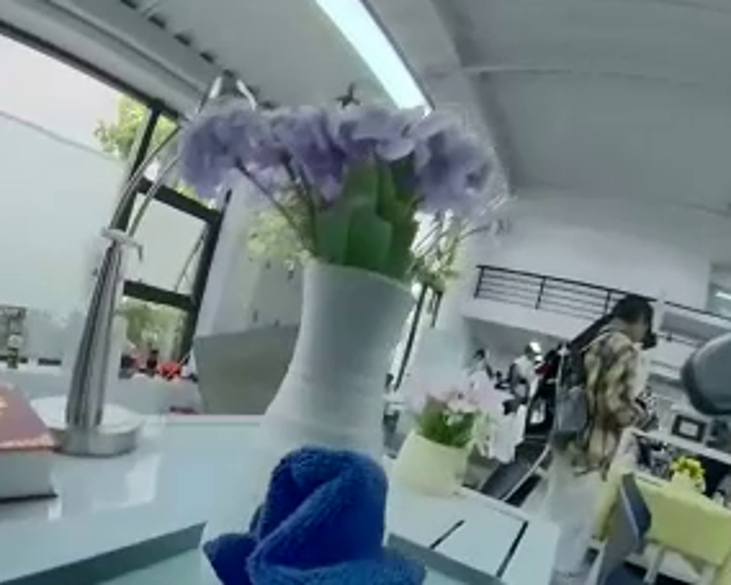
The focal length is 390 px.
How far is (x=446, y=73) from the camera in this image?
253.4 centimetres

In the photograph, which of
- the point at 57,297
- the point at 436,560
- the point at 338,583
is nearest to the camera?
the point at 338,583

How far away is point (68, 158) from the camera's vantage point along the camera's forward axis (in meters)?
2.432

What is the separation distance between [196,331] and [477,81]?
9.819 feet

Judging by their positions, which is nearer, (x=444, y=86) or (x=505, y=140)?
(x=444, y=86)

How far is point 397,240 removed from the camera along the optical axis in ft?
0.612

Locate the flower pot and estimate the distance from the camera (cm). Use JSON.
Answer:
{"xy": [338, 362], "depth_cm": 17.9}

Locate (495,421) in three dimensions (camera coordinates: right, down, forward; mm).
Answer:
(195, 182, 534)

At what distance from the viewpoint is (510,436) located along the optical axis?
0.543 meters

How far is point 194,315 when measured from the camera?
11.439 ft

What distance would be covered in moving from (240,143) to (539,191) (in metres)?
3.896

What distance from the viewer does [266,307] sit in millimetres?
3267

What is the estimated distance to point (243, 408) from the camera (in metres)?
2.558

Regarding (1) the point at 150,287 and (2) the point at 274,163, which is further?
(1) the point at 150,287

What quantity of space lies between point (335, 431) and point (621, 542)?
1346mm

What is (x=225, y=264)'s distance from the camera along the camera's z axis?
3.433m

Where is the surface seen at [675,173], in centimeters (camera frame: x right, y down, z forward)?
(226.5, -100.8, 256.6)

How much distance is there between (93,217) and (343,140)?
321.5 centimetres
